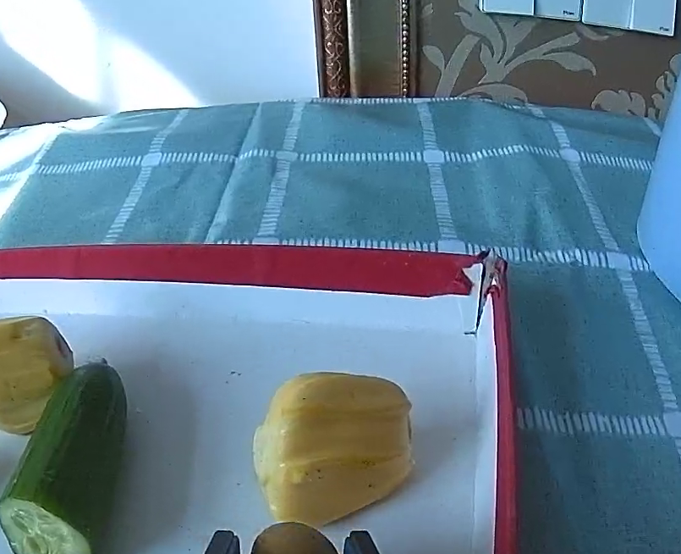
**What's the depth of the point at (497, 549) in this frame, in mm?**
156 millimeters

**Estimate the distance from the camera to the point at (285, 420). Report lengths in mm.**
179 millimeters

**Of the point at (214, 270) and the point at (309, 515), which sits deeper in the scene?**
the point at (214, 270)

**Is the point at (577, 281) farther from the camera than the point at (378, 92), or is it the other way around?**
the point at (378, 92)

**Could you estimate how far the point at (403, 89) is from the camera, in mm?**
522 millimeters

